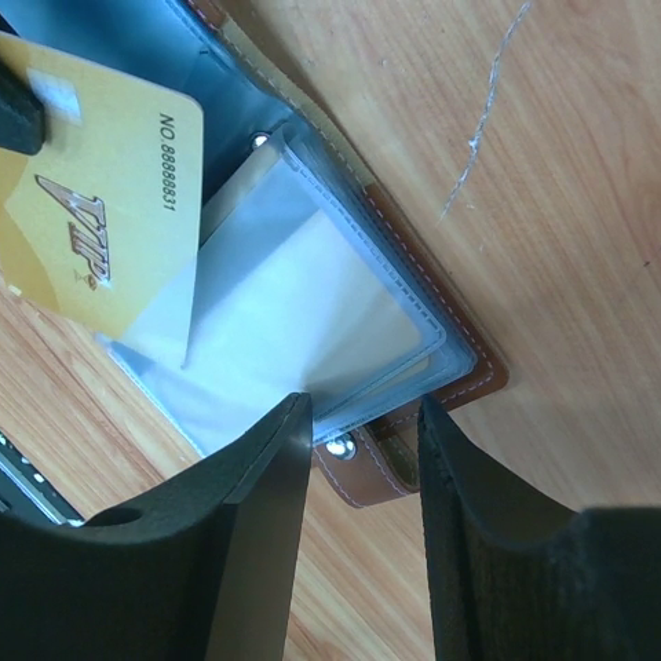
Question: Sideways distance, fingertips to the yellow-gold credit card?
(1) right: 5.7 cm (2) left: 5.7 cm
Answer: (2)

Question: Would moving the gripper 4 cm in its pointing direction leave it still before the yellow-gold credit card?
(1) Yes (2) No
Answer: (2)

